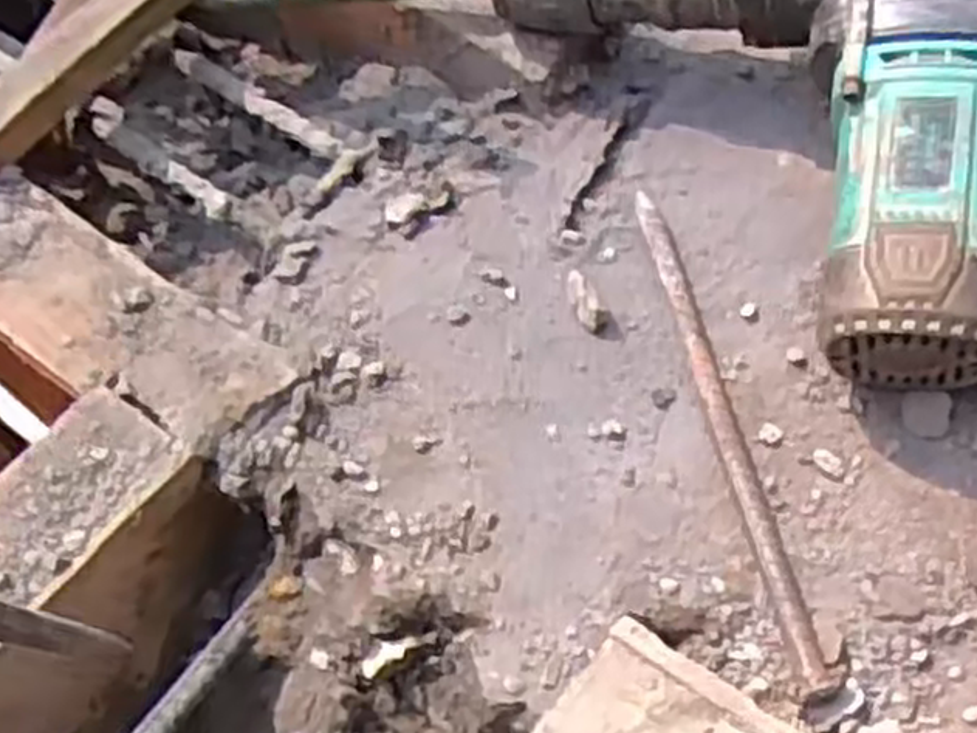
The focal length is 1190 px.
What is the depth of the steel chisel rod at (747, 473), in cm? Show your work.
Opposite edges: (638, 195), (822, 688)
Actual size ≈ 24.7 cm
Apparent size = √((822 − 638)² + (688 − 195)²) = 526 px
Depth = focal length × actual size ÷ apparent size = 1190 × 24.7 ÷ 526 = 55.9 cm
